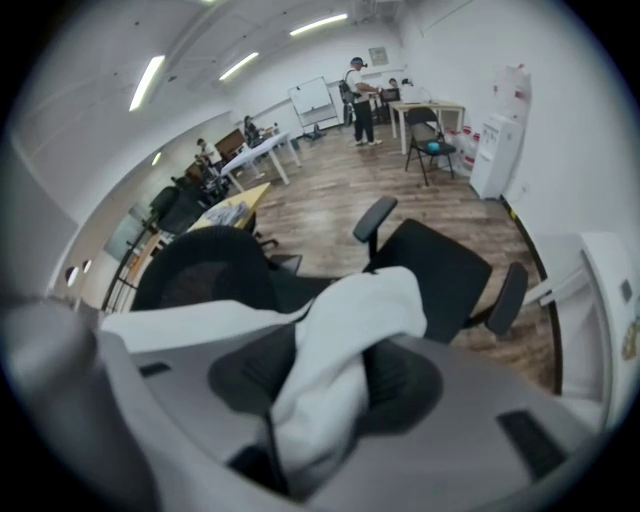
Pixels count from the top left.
Let me know how far beyond the spot at pixel [314, 263] the spot at pixel [369, 135] sits along the viewing direction. Give it in feet.
3.2 ft.

For my depth test, please say which of the spot at pixel [438, 325] and the spot at pixel [327, 208] is the farther object.
The spot at pixel [327, 208].

Calculate the distance from the spot at pixel [314, 263] to the spot at pixel [202, 135]. Give it in feet.
20.2 ft.

Camera distance of the spot at pixel [417, 162] in feet?
5.9 ft.

For the log: distance between the spot at pixel [266, 171] and the spot at pixel [327, 208] in feet?
9.0 ft.

Give me the depth of the spot at pixel [202, 135]. Give it in feet.
11.6 ft.

